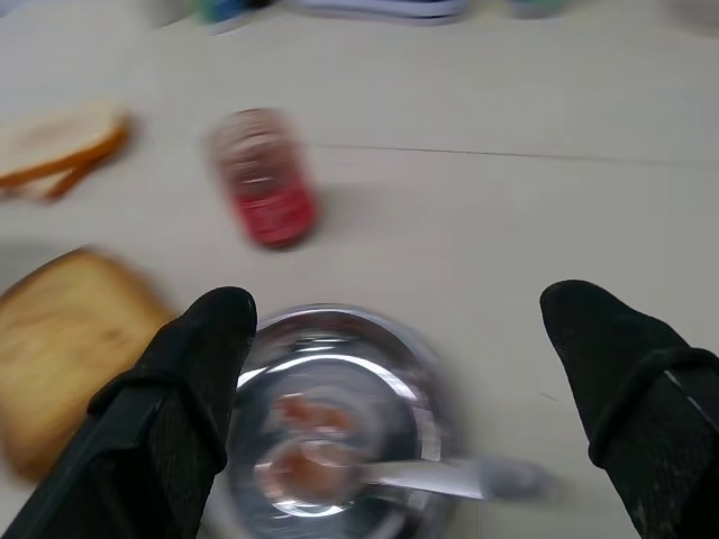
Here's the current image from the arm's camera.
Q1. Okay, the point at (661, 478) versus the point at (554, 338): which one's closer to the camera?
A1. the point at (661, 478)

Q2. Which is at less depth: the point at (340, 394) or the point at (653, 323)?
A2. the point at (653, 323)

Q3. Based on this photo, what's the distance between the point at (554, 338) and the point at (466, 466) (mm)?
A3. 114 millimetres

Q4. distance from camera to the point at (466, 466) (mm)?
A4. 189 millimetres

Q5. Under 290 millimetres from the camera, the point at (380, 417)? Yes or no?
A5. yes

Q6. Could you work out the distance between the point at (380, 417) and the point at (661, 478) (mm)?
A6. 159 millimetres

